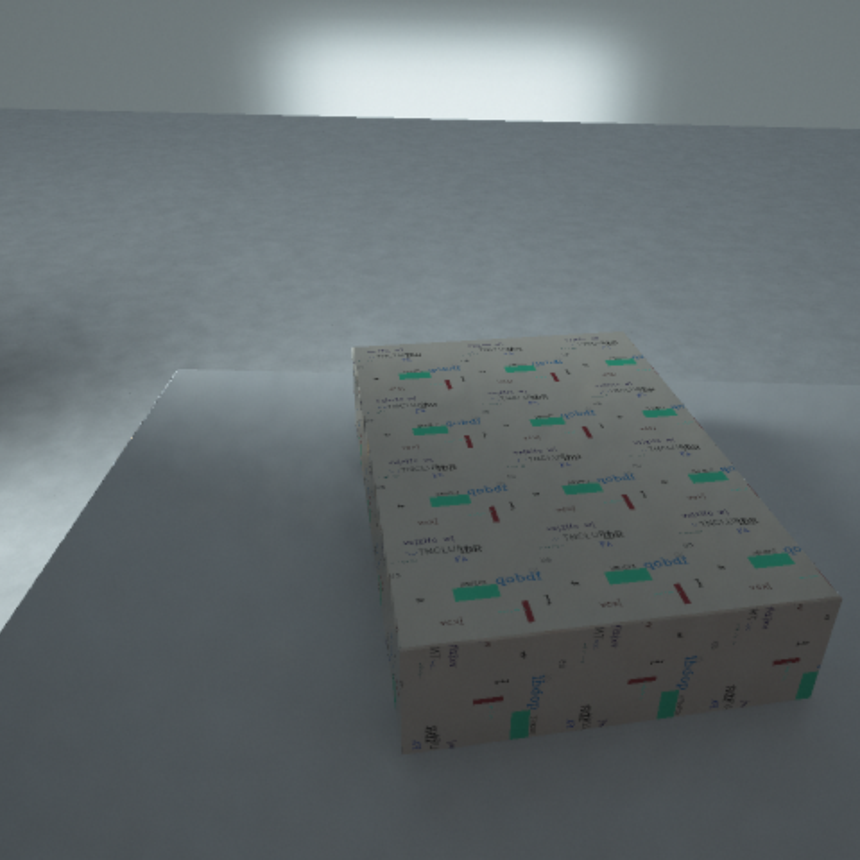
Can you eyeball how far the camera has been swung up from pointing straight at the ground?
59°
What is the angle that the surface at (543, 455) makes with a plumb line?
90°
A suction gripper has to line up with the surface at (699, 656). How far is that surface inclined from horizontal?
90°
